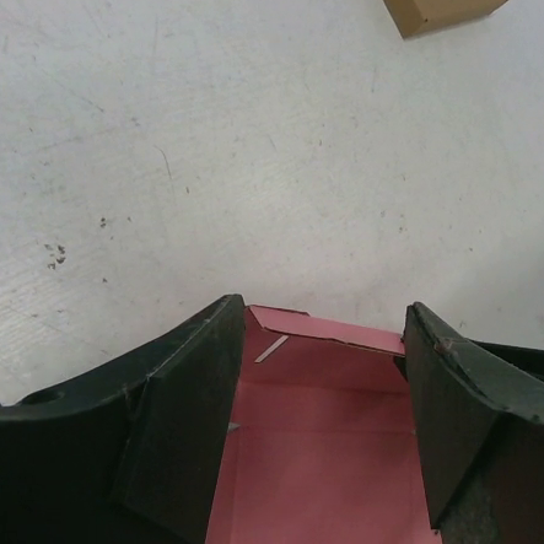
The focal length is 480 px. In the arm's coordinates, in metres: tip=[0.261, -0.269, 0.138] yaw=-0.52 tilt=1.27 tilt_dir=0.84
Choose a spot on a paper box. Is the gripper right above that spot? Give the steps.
Paper box: at (323, 435)
Where the gripper would land: (197, 347)
Error right in the image ~ 0.076 m
Error up in the image ~ -0.043 m
Image right, in the arm's axes = (cos(yaw), sin(yaw)) = (cos(-0.52), sin(-0.52)) = (0.868, -0.497)
Image up, in the arm's axes = (-sin(yaw), cos(yaw)) = (0.497, 0.868)
Move = error right * image right + error up * image up = 0.076 * (0.868, -0.497) + (-0.043) * (0.497, 0.868) = (0.045, -0.075) m
Goal = tip + move = (0.261, -0.269) + (0.045, -0.075) = (0.306, -0.344) m
Length of the move = sqrt(0.045**2 + (-0.075)**2) = 0.087 m
Lined up (within 0.02 m)? 0.087 >= 0.02, so no
